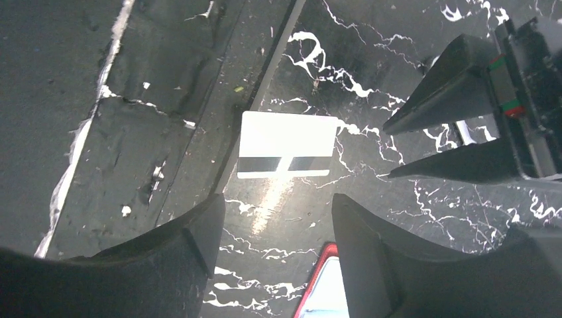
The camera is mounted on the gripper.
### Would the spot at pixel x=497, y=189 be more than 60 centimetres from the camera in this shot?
no

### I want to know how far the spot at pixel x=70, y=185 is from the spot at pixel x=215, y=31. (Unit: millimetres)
138 millimetres

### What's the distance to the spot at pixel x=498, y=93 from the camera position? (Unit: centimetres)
13.7 centimetres

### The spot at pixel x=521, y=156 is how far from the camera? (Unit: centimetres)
12.6 centimetres

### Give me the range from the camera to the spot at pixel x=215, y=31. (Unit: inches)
7.5 inches

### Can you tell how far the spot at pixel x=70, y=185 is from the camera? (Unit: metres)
0.185 metres

